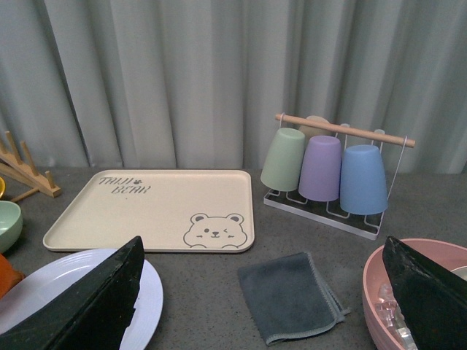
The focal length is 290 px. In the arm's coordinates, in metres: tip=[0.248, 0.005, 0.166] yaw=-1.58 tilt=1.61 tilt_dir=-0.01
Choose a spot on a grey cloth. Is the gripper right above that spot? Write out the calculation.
Grey cloth: pixel (292, 304)
Going straight down, the gripper lands: below the picture
Gap right in the picture ≈ 0.067 m
Gap up in the picture ≈ 0.199 m
Picture right, in the arm's axes = (cos(yaw), sin(yaw)) = (cos(-1.58), sin(-1.58)) = (-0.009, -1.000)
Picture up, in the arm's axes = (-sin(yaw), cos(yaw)) = (1.000, -0.009)
Move = gap right × picture right + gap up × picture up = 0.067 × (-0.009, -1.000) + 0.199 × (1.000, -0.009) = (0.198, -0.069) m
Target = tip + move = (0.248, 0.005) + (0.198, -0.069) = (0.446, -0.064) m
Length of the move = √(0.198² + (-0.069)²) = 0.210 m
Lined up (within 0.02 m)? 0.210 ≥ 0.02, so no
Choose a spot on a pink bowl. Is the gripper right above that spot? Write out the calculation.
Pink bowl: pixel (449, 255)
Going straight down, the gripper lands: below the picture
Gap right in the picture ≈ 0.275 m
Gap up in the picture ≈ 0.217 m
Picture right, in the arm's axes = (cos(yaw), sin(yaw)) = (cos(-1.58), sin(-1.58)) = (-0.009, -1.000)
Picture up, in the arm's axes = (-sin(yaw), cos(yaw)) = (1.000, -0.009)
Move = gap right × picture right + gap up × picture up = 0.275 × (-0.009, -1.000) + 0.217 × (1.000, -0.009) = (0.215, -0.277) m
Target = tip + move = (0.248, 0.005) + (0.215, -0.277) = (0.463, -0.272) m
Length of the move = √(0.215² + (-0.277)²) = 0.351 m
Lined up (within 0.02 m)? 0.351 ≥ 0.02, so no
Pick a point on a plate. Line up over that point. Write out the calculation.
Plate: pixel (36, 291)
Going straight down, the gripper lands: below the picture
Gap right in the picture ≈ -0.294 m
Gap up in the picture ≈ 0.205 m
Picture right, in the arm's axes = (cos(yaw), sin(yaw)) = (cos(-1.58), sin(-1.58)) = (-0.009, -1.000)
Picture up, in the arm's axes = (-sin(yaw), cos(yaw)) = (1.000, -0.009)
Move = gap right × picture right + gap up × picture up = -0.294 × (-0.009, -1.000) + 0.205 × (1.000, -0.009) = (0.208, 0.292) m
Target = tip + move = (0.248, 0.005) + (0.208, 0.292) = (0.456, 0.297) m
Length of the move = √(0.208² + 0.292²) = 0.359 m
Lined up before the move (within 0.02 m)? 0.359 ≥ 0.02, so no
